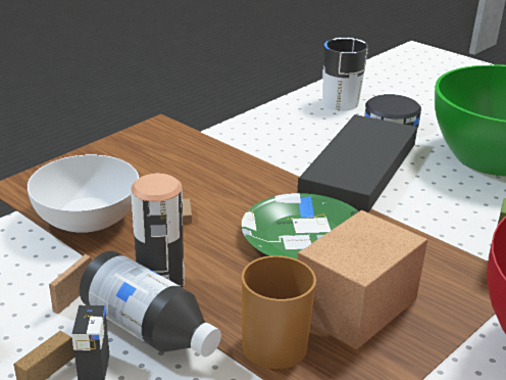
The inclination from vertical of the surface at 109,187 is 44°.
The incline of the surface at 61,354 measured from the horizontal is 90°.
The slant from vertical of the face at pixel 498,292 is 5°.
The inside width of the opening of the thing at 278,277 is 2.6 inches.
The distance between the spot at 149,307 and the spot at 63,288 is 5.0 inches.
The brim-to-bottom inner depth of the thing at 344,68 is 3.8 inches.
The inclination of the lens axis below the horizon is 31°.
